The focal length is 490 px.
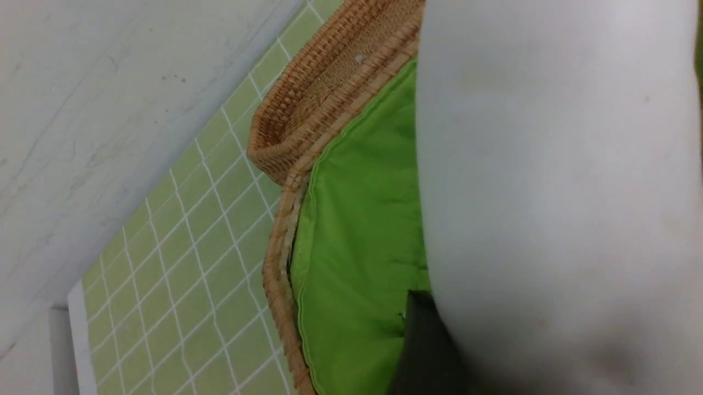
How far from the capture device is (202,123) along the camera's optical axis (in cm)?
56.2

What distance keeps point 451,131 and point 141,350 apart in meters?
0.478

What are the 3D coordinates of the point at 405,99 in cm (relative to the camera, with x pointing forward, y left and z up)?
(25.5, -2.6, 5.4)

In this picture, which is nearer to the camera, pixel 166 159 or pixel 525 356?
pixel 525 356

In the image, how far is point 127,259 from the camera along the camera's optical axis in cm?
54.6

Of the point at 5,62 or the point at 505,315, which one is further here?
the point at 5,62

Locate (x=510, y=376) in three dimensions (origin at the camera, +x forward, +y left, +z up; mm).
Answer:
(88, -27, -31)

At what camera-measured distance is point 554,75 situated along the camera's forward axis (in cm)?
7.6

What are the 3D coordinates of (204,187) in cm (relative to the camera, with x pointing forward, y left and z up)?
(50.6, 15.4, 1.7)

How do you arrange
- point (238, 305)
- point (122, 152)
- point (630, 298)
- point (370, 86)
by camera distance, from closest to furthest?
point (630, 298) → point (370, 86) → point (238, 305) → point (122, 152)

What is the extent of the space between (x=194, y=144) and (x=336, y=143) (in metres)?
0.333

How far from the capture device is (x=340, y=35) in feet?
1.248

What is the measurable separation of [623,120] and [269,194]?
390 mm

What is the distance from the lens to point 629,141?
0.248ft

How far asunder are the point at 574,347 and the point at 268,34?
503 mm

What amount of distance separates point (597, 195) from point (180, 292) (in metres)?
0.450

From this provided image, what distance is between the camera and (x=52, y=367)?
21.73 inches

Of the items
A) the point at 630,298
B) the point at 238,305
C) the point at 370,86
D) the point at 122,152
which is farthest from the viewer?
the point at 122,152

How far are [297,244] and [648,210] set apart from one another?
19.2 cm

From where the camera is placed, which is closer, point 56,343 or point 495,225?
point 495,225

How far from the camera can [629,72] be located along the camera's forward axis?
0.075m

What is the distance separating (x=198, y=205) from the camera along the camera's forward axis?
1.646 ft

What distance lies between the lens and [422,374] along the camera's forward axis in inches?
3.27
